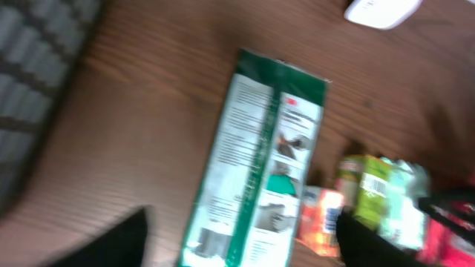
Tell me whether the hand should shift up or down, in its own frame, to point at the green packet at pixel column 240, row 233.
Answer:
down
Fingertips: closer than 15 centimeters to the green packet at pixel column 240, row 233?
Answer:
no
